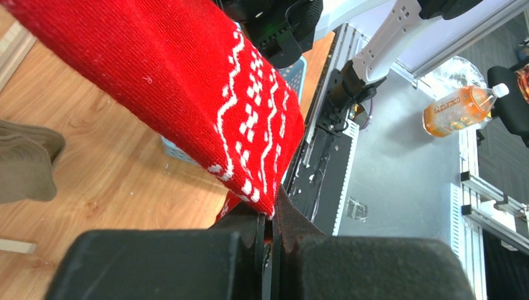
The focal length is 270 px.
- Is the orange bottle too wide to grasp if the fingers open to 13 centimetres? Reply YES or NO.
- NO
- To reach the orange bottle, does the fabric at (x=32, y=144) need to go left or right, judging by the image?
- right
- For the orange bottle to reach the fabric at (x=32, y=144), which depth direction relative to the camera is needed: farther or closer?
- closer
